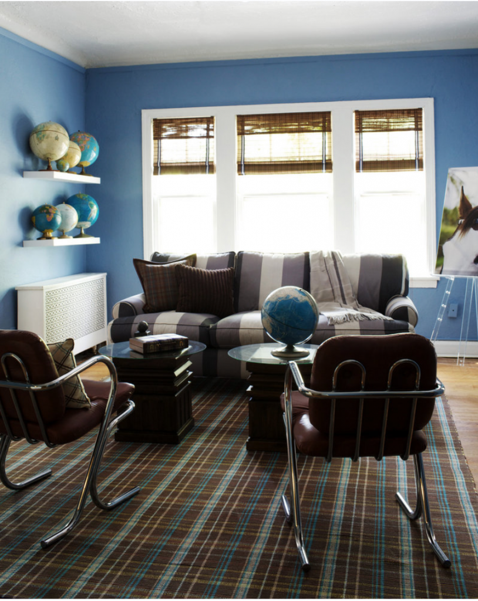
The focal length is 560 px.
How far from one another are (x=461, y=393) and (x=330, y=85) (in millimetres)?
3107

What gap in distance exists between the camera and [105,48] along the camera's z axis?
5297 millimetres

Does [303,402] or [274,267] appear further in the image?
[274,267]

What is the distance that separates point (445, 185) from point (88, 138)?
11.1 feet

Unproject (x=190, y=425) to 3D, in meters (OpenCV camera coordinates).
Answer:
(-0.29, 0.75, 3.37)

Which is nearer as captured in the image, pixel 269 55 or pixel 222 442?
pixel 222 442

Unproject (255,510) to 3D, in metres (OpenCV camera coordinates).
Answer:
(0.07, 0.88, 2.36)

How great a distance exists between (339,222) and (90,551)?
410 centimetres

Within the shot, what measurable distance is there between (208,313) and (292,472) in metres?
2.38

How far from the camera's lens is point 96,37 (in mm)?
5008

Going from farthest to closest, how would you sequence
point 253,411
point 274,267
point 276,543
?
point 274,267, point 253,411, point 276,543

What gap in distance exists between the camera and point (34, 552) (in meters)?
2.04

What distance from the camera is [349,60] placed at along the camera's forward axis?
5.34m

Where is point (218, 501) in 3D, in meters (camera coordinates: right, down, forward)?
(-0.09, 0.87, 2.44)

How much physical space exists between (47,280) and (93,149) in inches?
51.6

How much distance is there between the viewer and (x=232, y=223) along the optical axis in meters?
5.63

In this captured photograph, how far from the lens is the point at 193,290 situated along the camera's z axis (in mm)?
4395

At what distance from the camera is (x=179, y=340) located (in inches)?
126

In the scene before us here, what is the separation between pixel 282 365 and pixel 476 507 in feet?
3.67

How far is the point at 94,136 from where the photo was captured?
5.83m

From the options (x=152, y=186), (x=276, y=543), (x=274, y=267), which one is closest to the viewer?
(x=276, y=543)

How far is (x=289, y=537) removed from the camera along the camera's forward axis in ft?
7.03

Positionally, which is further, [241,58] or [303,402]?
[241,58]
